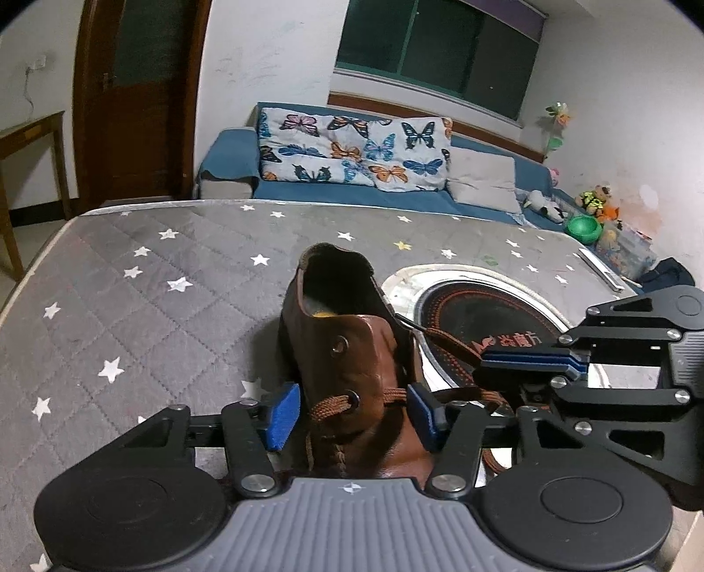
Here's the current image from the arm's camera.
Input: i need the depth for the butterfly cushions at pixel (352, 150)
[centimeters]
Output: Estimated at 165.5 cm.
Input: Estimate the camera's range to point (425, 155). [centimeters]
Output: The depth is 177.8 cm.
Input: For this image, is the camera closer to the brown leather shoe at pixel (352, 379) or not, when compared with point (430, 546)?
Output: No.
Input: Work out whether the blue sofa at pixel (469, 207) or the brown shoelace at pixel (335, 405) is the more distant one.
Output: Probably the blue sofa.
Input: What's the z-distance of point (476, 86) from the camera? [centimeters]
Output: Approximately 236.2 cm.
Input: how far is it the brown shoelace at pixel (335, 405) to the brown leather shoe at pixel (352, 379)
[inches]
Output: Approximately 0.6 in.
